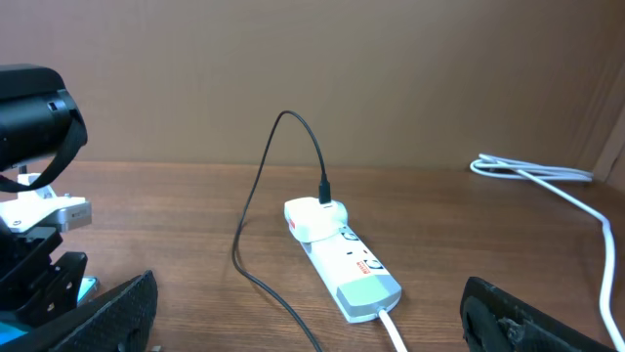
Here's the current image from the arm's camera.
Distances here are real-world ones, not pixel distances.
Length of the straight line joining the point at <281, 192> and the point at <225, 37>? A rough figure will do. Estimated: 29cm.
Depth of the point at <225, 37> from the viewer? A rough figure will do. I'd estimate 56cm.
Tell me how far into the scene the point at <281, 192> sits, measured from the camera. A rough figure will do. The point at <281, 192> sits about 54cm away.
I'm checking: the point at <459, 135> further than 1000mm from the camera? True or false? false
